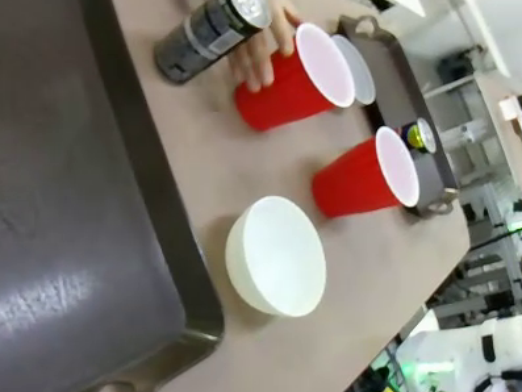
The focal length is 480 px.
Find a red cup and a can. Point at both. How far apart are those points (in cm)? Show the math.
Red cup: at (313, 79), depth ≈ 45.2 cm
Can: at (237, 13), depth ≈ 37.1 cm
Difference across the image ≈ 7.7 cm
Depth difference = 45.2 - 37.1 = 8.1 cm
Total distance = √(difference across the image² + depth difference²) = √(7.7² + 8.1²) = 11.2 cm
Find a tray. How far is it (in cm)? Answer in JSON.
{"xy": [29, 270], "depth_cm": 29.0}
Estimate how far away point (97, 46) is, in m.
0.378
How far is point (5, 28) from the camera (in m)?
0.312
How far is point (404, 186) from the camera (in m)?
0.551
